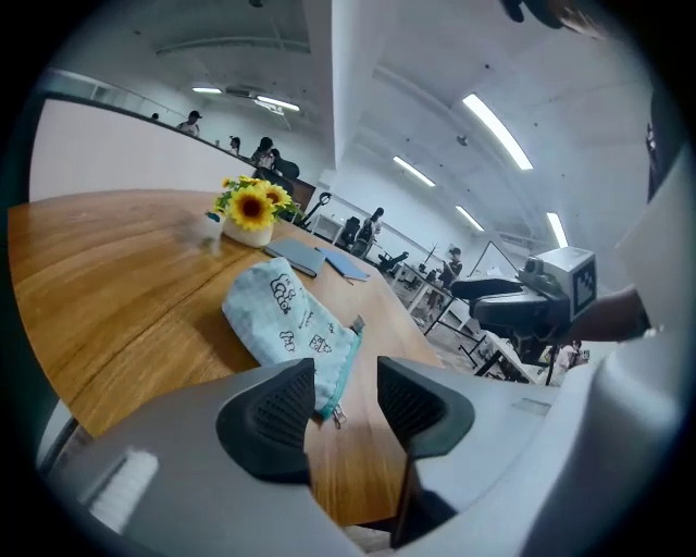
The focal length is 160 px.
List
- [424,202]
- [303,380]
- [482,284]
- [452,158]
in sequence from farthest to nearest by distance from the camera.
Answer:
[424,202] > [452,158] > [482,284] > [303,380]

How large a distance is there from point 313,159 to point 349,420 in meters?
5.492

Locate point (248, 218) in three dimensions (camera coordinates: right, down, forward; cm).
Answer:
(-21.1, -12.4, 30.5)

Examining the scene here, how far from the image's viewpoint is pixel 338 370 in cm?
17.9

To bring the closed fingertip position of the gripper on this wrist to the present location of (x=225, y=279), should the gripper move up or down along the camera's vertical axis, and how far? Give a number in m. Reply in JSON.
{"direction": "up", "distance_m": 0.049}

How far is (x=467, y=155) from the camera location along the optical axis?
2426mm

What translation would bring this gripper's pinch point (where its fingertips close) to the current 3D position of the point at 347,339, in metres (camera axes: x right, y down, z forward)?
(-0.009, 0.038, 0.118)

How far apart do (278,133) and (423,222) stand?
5245mm

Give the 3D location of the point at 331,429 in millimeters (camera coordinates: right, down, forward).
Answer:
(-16, 145, 122)

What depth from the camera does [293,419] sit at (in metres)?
0.069

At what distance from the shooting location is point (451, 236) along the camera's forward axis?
4954 millimetres

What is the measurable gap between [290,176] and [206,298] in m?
1.402

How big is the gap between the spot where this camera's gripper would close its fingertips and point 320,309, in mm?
141

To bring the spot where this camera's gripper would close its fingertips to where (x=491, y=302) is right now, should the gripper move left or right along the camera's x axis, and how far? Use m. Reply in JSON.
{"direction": "right", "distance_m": 0.142}

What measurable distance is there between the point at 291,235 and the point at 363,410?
25.84 inches

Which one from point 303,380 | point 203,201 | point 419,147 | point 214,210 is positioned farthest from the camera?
point 419,147

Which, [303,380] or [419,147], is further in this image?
[419,147]

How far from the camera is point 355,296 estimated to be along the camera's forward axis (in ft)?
1.472

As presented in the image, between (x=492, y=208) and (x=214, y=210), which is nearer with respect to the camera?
(x=214, y=210)

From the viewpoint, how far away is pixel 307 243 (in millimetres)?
686

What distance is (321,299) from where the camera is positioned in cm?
33.7

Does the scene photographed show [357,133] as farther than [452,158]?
Yes

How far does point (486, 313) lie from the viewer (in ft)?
0.465

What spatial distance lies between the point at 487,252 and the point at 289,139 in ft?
18.488

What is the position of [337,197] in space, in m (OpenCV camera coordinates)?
(-0.325, -2.399, 4.679)

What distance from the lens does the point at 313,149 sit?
13.320 feet

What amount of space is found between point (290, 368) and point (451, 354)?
136.80 inches
